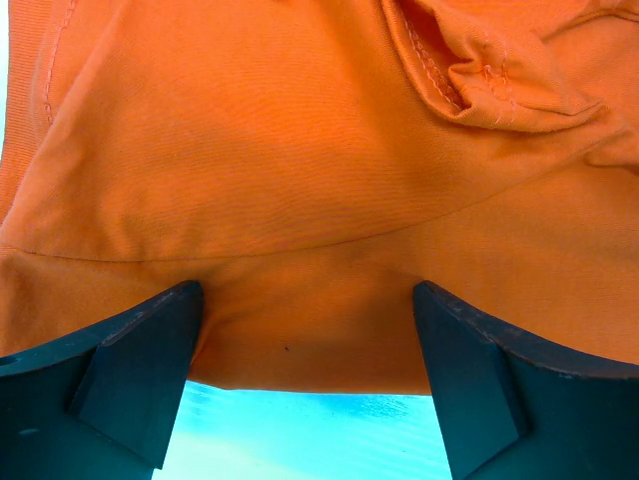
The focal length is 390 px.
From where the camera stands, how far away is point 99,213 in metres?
0.135

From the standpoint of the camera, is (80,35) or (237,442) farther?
(237,442)

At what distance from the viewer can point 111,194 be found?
0.136m

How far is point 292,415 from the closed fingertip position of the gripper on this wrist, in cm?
5.3

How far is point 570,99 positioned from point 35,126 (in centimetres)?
18.2

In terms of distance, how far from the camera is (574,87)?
0.439 ft

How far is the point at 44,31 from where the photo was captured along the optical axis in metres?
0.138

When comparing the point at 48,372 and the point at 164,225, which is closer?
the point at 48,372

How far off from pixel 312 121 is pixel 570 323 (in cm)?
12.0

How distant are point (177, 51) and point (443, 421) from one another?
0.148 metres

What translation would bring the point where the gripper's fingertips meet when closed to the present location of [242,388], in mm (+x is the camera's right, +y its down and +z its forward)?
(-26, 40, 3)

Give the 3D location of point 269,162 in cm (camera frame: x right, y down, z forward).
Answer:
(-1.9, -2.9, 13.7)

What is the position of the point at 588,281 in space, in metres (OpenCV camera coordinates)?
(0.097, 0.013, 0.141)

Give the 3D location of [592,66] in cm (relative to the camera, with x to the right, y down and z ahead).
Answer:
(9.3, -6.2, 13.3)

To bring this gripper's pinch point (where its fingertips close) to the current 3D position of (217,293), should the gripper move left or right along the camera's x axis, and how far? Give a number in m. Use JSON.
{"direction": "left", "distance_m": 0.033}

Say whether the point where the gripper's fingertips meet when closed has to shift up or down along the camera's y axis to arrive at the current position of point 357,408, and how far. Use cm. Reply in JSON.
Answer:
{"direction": "down", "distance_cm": 4.9}

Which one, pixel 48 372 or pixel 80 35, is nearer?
pixel 48 372

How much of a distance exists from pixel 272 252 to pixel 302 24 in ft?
0.259

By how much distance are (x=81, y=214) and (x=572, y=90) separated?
0.167m

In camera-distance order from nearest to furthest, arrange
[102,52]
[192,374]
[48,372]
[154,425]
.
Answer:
[48,372]
[154,425]
[102,52]
[192,374]

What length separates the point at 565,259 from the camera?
140 mm

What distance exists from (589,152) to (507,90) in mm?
41

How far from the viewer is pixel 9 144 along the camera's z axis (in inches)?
5.70

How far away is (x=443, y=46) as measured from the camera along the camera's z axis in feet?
0.384

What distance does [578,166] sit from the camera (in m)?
0.134

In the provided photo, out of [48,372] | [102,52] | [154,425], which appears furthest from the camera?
[102,52]

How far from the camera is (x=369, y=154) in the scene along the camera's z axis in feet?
0.440
